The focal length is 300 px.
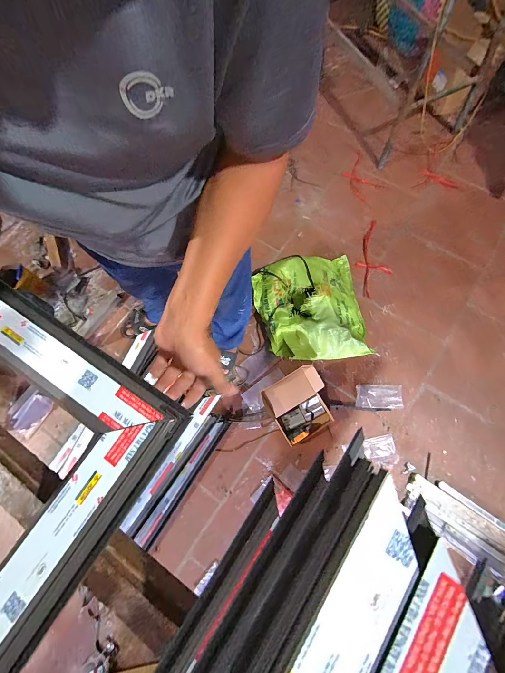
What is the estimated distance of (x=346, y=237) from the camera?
1359mm

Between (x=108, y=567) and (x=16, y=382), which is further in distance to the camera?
(x=16, y=382)

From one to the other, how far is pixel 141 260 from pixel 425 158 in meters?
1.584

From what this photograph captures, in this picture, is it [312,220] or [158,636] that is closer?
[158,636]

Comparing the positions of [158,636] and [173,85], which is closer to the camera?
[173,85]

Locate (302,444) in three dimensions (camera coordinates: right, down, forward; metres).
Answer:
(0.189, 0.409, 1.122)

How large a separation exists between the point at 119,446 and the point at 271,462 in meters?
0.914

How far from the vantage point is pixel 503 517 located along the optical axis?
1029 millimetres

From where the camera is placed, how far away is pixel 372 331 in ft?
4.125

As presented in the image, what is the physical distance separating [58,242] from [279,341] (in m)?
1.170

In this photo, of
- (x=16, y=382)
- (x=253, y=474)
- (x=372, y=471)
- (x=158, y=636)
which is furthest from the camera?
(x=16, y=382)

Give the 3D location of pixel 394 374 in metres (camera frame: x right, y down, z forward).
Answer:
(0.574, 0.155, 1.195)

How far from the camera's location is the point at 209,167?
362 mm

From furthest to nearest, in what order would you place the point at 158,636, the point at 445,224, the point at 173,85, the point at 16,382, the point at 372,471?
the point at 445,224 > the point at 16,382 > the point at 158,636 > the point at 372,471 > the point at 173,85

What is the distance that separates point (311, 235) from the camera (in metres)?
1.377

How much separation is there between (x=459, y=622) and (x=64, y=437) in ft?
4.395

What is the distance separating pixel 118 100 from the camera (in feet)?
0.643

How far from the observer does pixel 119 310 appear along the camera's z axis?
134.0 cm

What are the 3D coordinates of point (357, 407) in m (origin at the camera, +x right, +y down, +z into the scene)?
(0.410, 0.275, 1.150)

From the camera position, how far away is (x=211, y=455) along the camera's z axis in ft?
3.738

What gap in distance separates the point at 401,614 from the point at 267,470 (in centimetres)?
98.3

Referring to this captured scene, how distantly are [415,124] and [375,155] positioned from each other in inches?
7.68

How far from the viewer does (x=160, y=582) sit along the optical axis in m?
0.334
